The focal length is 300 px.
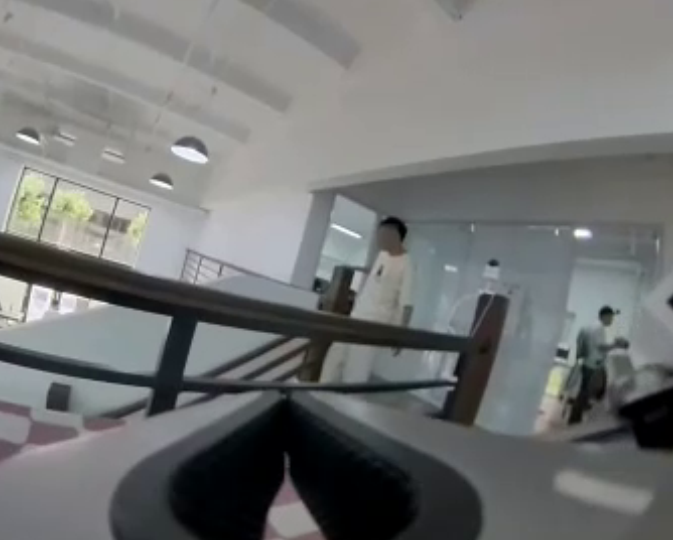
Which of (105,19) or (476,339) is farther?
(105,19)

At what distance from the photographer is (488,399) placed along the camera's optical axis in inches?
134.01

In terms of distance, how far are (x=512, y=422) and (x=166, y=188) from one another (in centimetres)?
625.4

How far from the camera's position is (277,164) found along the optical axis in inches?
160.33

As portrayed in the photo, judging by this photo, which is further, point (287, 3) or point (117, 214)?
point (117, 214)

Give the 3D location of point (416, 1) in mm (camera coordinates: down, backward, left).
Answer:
(-2338, -2135, -819)

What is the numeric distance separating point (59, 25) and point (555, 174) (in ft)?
18.689

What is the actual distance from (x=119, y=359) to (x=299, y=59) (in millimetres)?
3602

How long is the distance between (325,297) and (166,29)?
369.7 cm

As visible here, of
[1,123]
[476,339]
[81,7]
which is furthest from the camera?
[1,123]

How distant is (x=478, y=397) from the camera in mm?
1693

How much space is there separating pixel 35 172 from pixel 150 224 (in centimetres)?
233.7

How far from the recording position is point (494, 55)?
180.8 centimetres

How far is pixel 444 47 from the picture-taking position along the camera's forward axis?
84.71 inches

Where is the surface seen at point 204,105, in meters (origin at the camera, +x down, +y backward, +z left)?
(-2.567, -4.000, 1.983)

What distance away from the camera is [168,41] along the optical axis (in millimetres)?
2775

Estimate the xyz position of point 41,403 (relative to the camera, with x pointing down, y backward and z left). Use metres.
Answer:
(0.854, -1.206, 1.668)

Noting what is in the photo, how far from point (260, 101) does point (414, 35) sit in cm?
221.6

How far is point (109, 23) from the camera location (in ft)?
7.473

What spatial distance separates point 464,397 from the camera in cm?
160.8

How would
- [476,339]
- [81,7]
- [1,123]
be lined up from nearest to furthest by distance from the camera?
[476,339]
[81,7]
[1,123]

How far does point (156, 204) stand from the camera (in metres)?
4.710

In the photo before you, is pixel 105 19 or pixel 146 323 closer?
pixel 146 323
